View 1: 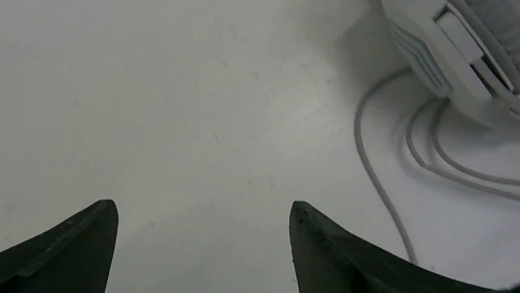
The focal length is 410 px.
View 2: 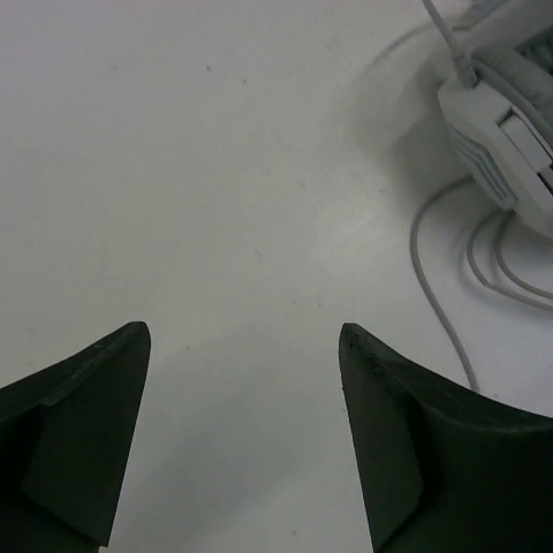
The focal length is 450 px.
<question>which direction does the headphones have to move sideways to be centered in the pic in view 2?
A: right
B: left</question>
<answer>B: left</answer>
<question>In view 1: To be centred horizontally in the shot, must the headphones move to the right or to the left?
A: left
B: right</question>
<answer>A: left</answer>
